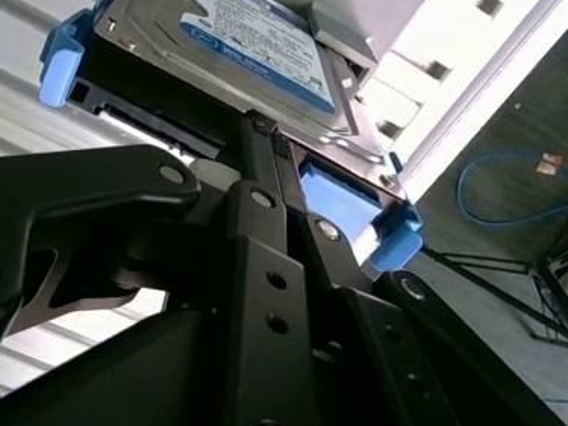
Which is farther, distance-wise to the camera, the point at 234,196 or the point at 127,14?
the point at 127,14

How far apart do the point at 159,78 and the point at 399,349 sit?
0.10 m

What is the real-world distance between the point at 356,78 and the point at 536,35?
10.7 cm

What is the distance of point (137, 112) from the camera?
16.1 centimetres

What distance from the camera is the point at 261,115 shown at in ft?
0.55

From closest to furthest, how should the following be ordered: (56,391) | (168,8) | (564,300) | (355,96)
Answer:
(56,391), (168,8), (355,96), (564,300)

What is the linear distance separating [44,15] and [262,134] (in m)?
0.20

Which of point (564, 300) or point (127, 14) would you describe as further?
point (564, 300)

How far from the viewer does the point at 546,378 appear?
65.87 inches

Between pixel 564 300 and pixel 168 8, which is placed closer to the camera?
pixel 168 8

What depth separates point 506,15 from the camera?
12.29 inches

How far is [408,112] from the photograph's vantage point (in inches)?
13.29

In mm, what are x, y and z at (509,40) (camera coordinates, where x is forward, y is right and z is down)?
(320, 115, -89)

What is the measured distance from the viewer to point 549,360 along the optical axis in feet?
5.36

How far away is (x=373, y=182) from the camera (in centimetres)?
17.8

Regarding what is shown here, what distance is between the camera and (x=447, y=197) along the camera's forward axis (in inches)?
54.06

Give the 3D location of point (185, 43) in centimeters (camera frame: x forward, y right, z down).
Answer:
(17.3, -2.9, -5.0)

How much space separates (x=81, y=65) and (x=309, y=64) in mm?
103

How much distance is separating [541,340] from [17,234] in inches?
66.46

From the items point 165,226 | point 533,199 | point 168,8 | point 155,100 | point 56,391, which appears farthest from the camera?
point 533,199

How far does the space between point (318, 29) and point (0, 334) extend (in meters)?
0.23

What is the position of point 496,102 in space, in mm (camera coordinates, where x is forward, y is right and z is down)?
(337, 114, -60)

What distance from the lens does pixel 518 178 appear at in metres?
1.36
